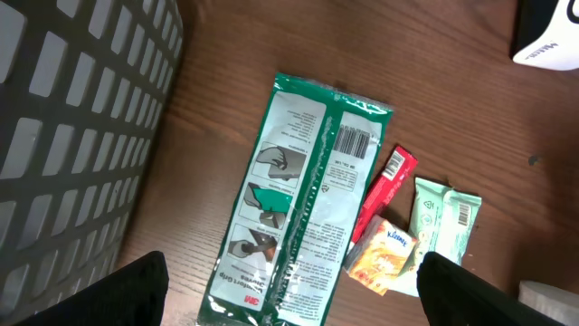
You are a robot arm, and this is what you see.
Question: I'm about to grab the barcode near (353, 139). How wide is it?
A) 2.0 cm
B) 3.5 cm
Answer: B

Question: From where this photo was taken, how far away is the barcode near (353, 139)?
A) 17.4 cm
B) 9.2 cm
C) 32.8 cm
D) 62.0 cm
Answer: C

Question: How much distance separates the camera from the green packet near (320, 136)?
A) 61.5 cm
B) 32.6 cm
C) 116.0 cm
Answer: B

